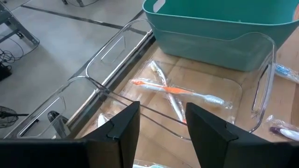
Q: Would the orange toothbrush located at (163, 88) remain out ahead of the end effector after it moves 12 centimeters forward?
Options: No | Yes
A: Yes
